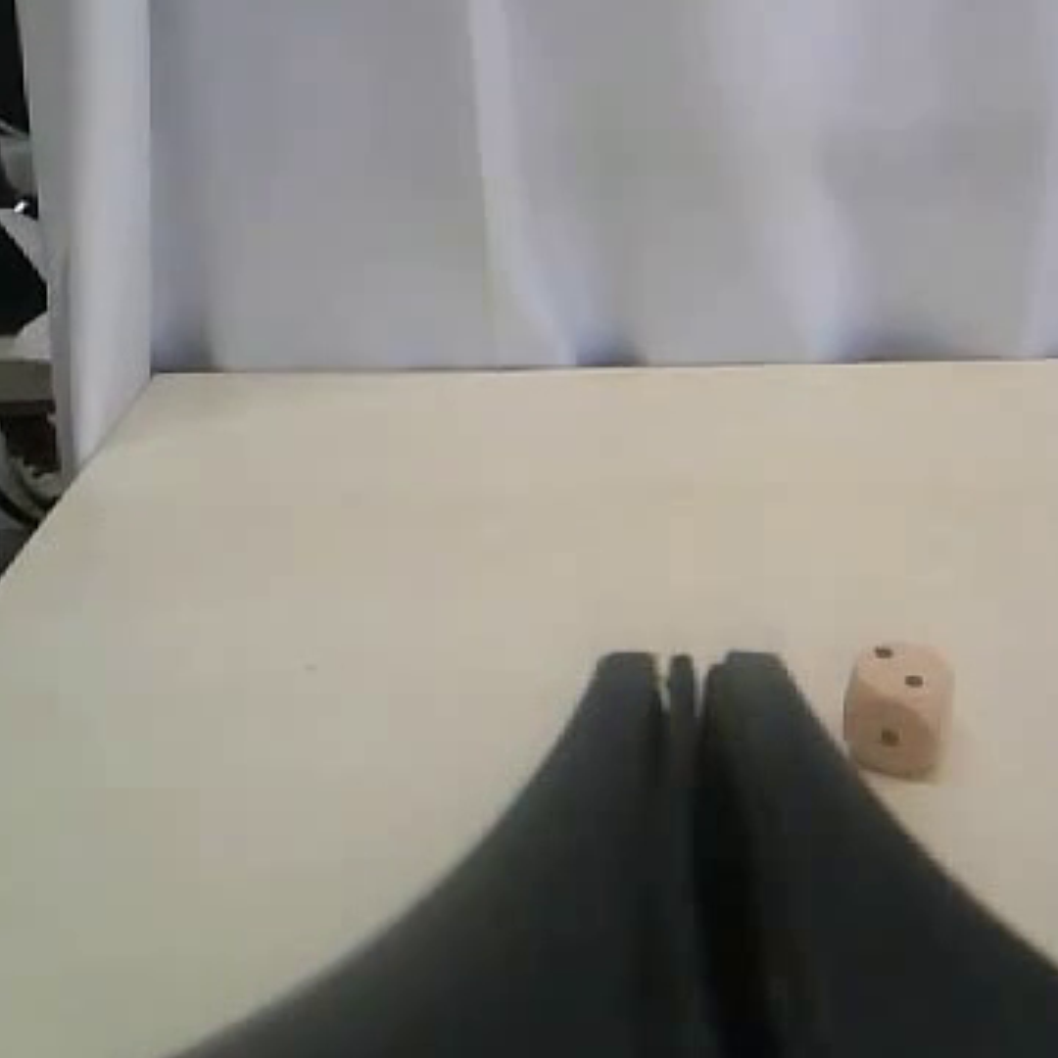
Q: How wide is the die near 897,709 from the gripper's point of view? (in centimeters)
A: 3
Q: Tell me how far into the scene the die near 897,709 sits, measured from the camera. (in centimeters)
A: 42
